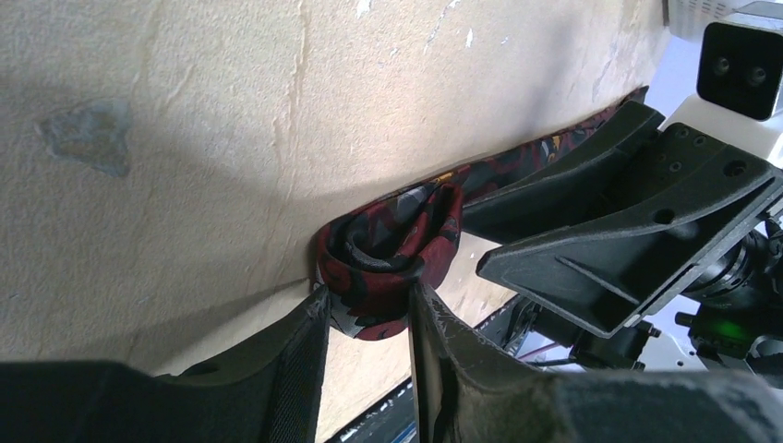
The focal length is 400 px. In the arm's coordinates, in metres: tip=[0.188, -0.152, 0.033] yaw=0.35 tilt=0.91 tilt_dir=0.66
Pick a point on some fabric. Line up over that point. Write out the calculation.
Fabric: pixel (387, 246)
Spot straight below the gripper: (376, 292)
Offset right in the image ≈ 0.023 m
Offset up in the image ≈ 0.001 m
Image right, in the arm's axes = (cos(yaw), sin(yaw)) = (cos(0.35), sin(0.35)) = (0.939, 0.343)
Image up, in the arm's axes = (-sin(yaw), cos(yaw)) = (-0.343, 0.939)
Move = offset right × image right + offset up × image up = 0.023 × (0.939, 0.343) + 0.001 × (-0.343, 0.939) = (0.021, 0.009) m
Goal = tip + move = (0.188, -0.152) + (0.021, 0.009) = (0.209, -0.143) m
Length of the move = √(0.021² + 0.009²) = 0.023 m
Lined up already (within 0.02 m)? 0.023 ≥ 0.02, so no
